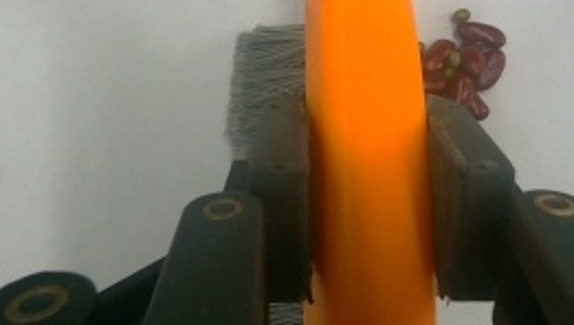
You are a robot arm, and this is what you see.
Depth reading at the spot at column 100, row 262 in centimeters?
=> Roughly 15.2 cm.
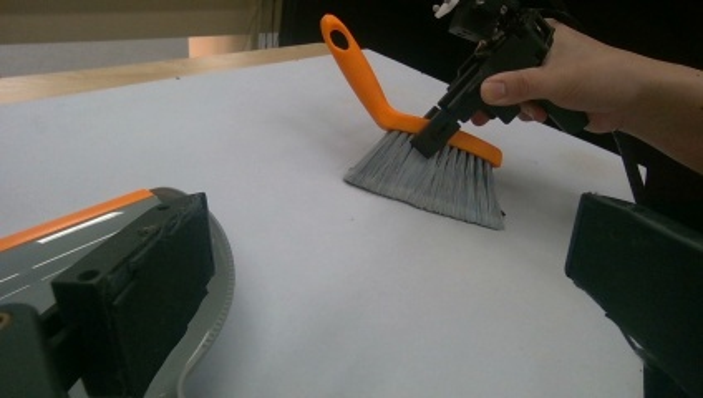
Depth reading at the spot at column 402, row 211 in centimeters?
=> Roughly 30.5 cm.
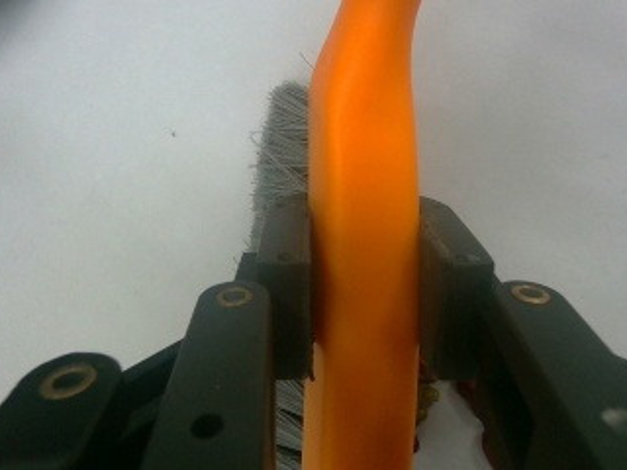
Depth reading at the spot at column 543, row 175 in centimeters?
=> Roughly 12.4 cm.
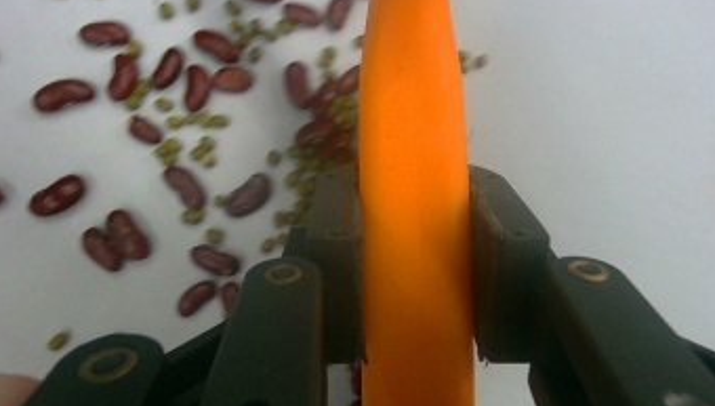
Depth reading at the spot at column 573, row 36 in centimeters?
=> Roughly 18.9 cm.
